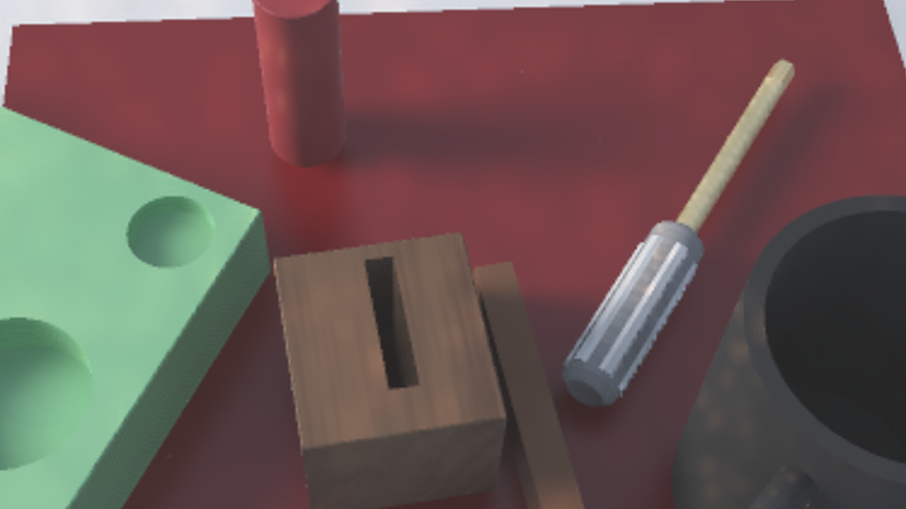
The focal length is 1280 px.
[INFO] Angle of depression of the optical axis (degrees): 56
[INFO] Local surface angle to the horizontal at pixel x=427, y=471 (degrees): 90
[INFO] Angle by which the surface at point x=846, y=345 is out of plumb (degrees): 1
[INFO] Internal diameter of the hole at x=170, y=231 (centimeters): 3
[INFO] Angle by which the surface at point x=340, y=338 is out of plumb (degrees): 90
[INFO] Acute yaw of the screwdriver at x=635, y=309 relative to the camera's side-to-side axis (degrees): 60
